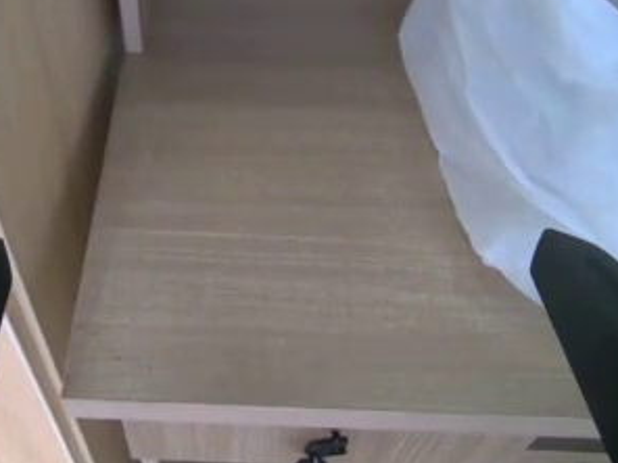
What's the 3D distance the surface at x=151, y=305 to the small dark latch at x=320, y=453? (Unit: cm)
Close to 15.2 cm.
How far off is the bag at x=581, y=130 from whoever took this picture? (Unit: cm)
I'd say 45.4 cm.
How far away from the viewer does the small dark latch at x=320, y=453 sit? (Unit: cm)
It's 46.3 cm away.
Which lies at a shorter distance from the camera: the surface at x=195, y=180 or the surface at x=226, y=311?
The surface at x=226, y=311.
